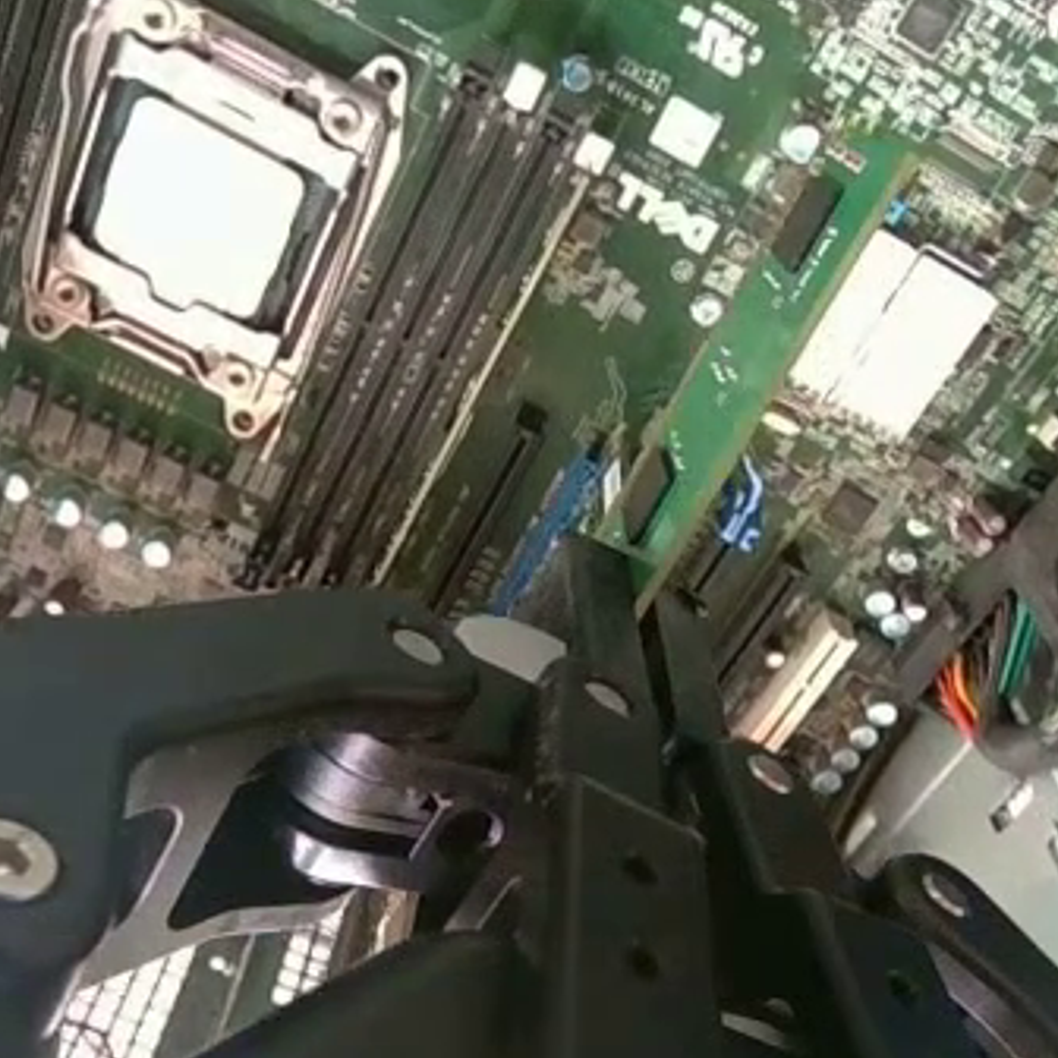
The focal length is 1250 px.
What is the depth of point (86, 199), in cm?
30.1
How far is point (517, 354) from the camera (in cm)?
32.1
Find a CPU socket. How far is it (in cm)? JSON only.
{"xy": [221, 171], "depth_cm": 29.4}
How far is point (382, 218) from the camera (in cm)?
30.3
